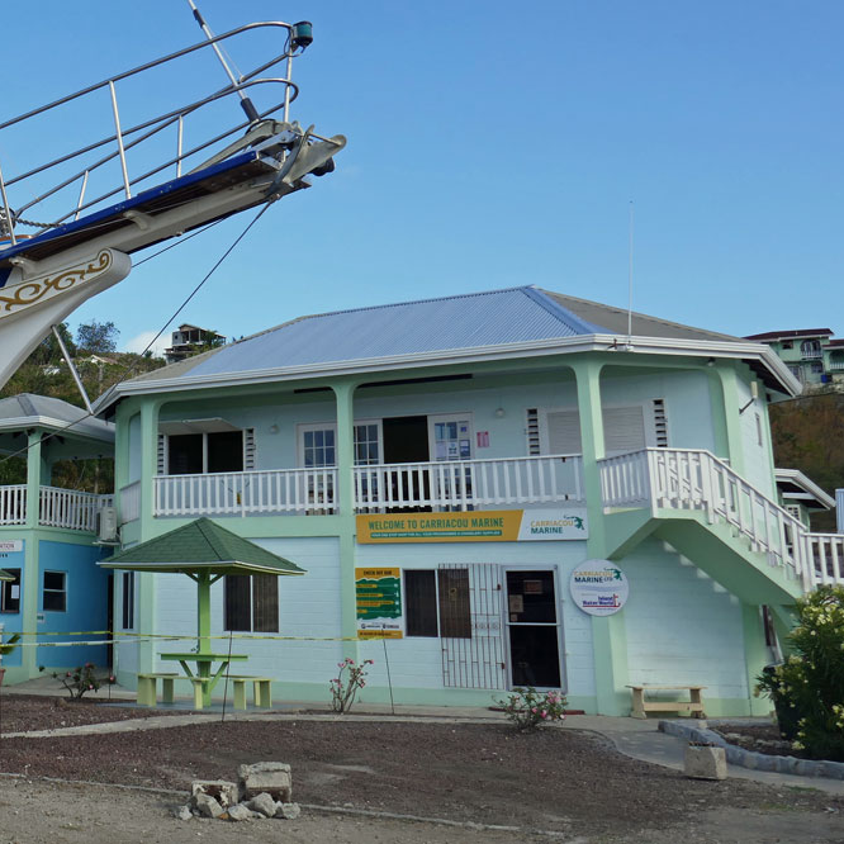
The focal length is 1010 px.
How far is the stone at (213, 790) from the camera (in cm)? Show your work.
Endpoints: (191, 788), (239, 796)
Real size ≈ 36.1 cm
Apparent size = √((239 - 191)² + (796 - 788)²) = 49 px
Depth = focal length · real size / apparent size = 1010 · 36.1 / 49 = 744.1 cm
